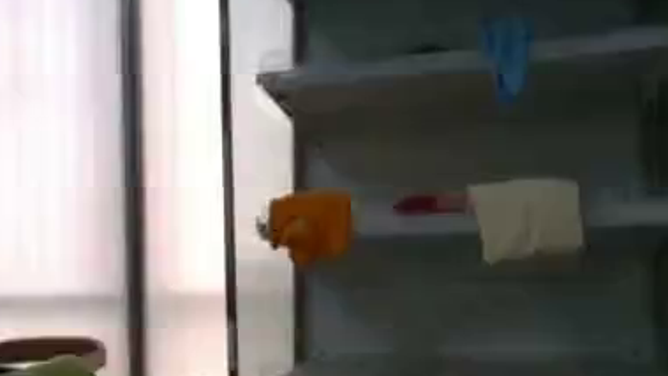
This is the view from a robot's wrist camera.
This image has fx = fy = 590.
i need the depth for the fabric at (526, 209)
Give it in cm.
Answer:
Somewhere near 114.7 centimeters.
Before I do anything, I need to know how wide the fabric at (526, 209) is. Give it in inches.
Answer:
About 7.7 inches across.
